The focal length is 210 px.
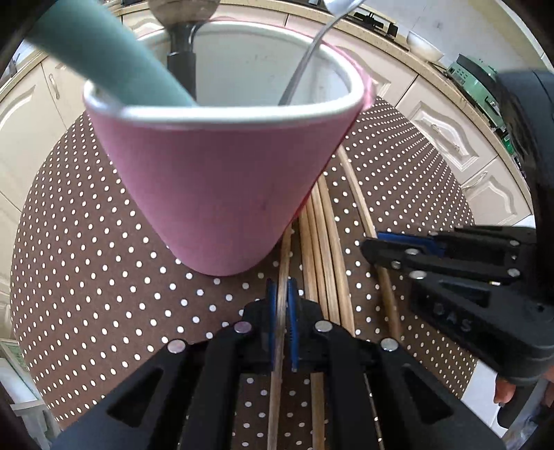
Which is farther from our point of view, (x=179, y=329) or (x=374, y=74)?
(x=374, y=74)

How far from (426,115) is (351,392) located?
0.737m

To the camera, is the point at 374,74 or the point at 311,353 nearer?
the point at 311,353

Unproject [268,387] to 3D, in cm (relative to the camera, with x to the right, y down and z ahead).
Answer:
(-0.6, 9.6, 10.5)

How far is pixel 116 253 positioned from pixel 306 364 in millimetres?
131

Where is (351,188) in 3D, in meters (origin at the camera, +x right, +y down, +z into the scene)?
(0.064, -0.038, 0.177)

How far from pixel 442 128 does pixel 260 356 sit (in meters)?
0.774

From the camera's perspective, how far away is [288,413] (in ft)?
0.329

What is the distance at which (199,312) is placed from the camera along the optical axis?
0.371 ft

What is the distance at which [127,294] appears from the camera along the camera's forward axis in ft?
0.343

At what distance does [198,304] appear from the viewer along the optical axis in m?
0.115

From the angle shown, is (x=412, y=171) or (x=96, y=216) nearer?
(x=96, y=216)

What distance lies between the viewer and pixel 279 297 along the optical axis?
12.4cm

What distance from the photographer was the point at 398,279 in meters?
0.154

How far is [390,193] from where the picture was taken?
0.634 feet

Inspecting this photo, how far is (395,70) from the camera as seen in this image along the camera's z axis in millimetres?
399
